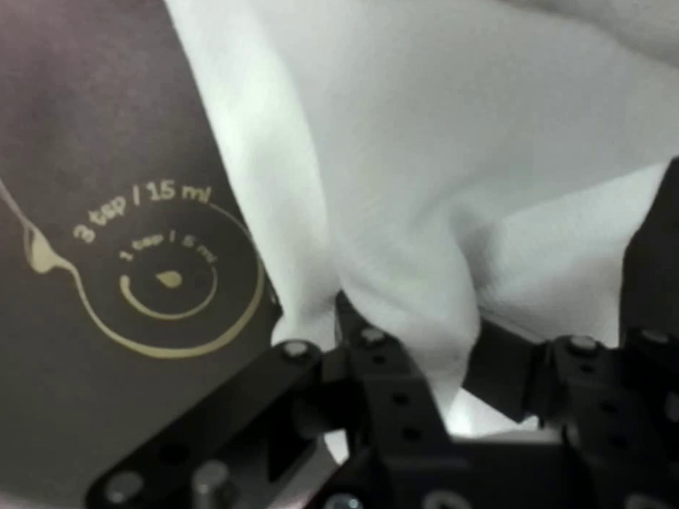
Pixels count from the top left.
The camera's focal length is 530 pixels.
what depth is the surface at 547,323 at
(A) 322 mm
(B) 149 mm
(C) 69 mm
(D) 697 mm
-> (B) 149 mm
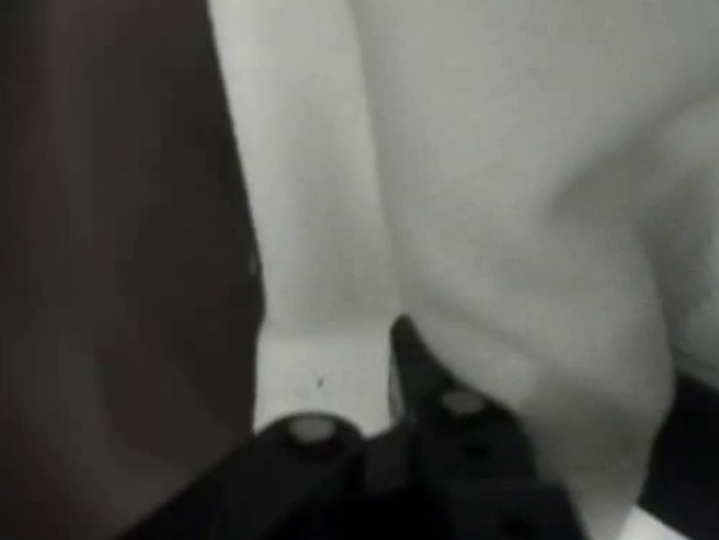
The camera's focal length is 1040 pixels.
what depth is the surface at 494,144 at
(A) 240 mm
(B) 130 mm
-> (B) 130 mm
